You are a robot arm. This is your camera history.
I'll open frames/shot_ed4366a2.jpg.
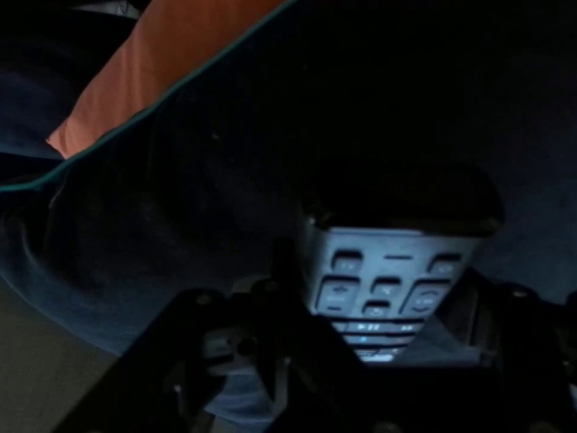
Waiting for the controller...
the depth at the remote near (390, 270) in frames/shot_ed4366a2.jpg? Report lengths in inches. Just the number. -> 4.8
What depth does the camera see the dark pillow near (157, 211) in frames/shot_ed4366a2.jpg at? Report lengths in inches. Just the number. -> 8.2
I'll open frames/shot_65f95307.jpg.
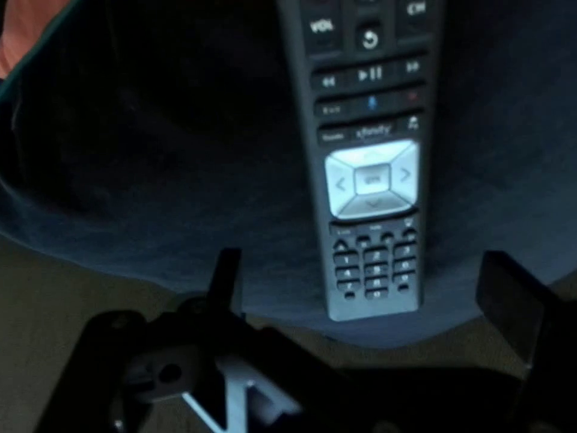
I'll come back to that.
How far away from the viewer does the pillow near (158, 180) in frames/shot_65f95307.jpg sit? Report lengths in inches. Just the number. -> 7.5
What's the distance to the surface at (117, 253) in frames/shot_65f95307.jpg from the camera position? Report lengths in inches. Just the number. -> 9.0
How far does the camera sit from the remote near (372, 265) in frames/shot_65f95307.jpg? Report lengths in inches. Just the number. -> 7.9
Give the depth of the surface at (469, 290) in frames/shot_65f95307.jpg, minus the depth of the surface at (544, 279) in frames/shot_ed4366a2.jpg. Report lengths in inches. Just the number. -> 2.9
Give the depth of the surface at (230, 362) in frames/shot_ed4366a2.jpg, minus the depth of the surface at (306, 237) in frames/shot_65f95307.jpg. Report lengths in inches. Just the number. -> -3.5
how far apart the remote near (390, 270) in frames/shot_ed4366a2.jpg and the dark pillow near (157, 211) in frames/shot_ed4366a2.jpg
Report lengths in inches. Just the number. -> 4.9
